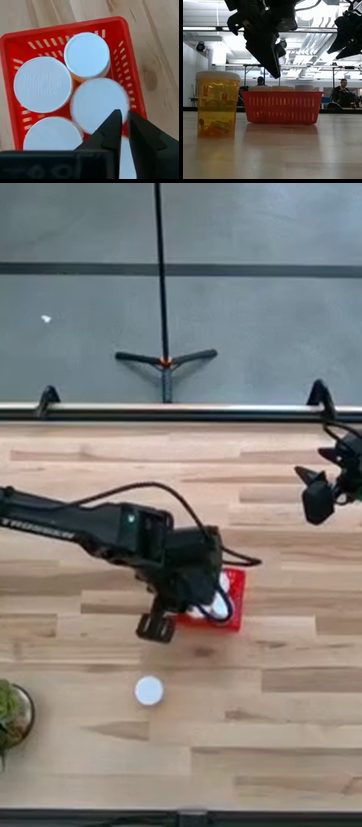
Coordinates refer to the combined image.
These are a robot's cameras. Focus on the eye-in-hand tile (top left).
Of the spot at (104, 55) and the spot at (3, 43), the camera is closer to the spot at (104, 55).
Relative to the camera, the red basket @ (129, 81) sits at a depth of 151mm.
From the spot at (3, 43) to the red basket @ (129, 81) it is 116mm.
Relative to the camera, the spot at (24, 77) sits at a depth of 133mm.
